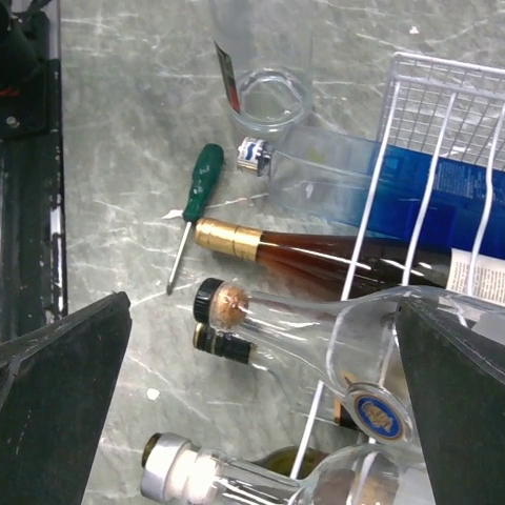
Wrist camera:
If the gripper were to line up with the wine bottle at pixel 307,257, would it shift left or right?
right

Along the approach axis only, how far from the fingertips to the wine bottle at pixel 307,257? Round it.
0.17 metres

